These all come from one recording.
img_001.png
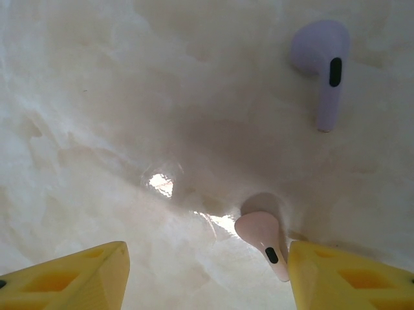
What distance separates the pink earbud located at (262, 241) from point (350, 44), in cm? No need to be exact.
Approximately 7cm
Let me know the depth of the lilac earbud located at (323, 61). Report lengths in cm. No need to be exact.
Approximately 7cm
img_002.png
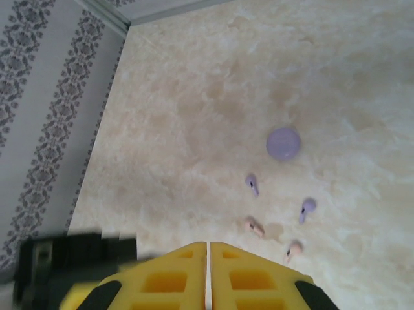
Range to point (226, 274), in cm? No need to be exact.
Approximately 7cm
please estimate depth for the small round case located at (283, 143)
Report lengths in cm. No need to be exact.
Approximately 37cm
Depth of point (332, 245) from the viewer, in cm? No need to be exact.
Approximately 32cm
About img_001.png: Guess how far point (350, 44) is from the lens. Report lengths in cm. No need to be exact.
Approximately 8cm
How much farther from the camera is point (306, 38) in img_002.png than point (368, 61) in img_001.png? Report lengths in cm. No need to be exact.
33cm
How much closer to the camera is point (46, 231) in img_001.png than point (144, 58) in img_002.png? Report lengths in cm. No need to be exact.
50cm
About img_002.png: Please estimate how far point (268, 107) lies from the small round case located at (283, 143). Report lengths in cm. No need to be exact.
Approximately 8cm
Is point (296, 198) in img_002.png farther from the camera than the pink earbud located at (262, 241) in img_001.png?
Yep
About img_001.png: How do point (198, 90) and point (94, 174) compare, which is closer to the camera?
Point (198, 90)
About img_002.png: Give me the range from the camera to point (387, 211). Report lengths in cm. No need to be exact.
Approximately 30cm
